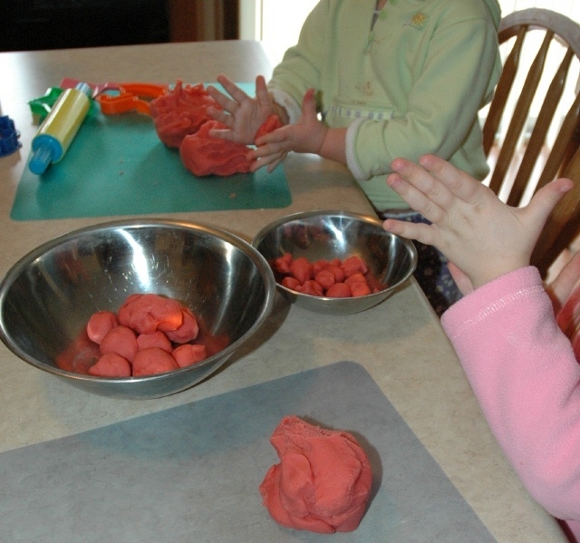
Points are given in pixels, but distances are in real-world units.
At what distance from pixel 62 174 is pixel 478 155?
811mm

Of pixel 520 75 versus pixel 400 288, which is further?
pixel 520 75

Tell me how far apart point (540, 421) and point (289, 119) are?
842 mm

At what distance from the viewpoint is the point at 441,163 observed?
23.3 inches

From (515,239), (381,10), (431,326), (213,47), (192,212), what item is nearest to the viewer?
(515,239)

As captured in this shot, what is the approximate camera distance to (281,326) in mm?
731

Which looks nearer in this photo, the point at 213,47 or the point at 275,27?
the point at 213,47

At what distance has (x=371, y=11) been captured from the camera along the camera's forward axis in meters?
1.16

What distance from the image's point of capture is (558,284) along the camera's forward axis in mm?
769

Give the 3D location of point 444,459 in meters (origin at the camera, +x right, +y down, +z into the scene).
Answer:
(0.15, 0.18, 0.57)

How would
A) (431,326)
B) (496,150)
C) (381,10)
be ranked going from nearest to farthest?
(431,326) < (381,10) < (496,150)

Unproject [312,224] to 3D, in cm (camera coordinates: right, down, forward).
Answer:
(3, -7, 85)

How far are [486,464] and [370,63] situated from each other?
0.83m

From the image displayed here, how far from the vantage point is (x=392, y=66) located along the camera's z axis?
112 cm

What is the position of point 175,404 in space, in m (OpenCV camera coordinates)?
(-0.12, 0.14, 0.62)

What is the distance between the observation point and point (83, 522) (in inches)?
19.8

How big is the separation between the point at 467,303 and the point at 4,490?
468mm

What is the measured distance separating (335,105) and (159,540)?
0.95m

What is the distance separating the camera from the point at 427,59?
104cm

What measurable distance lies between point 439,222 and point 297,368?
0.22 m

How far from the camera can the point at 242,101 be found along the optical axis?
1064mm

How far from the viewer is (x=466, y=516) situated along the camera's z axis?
52cm
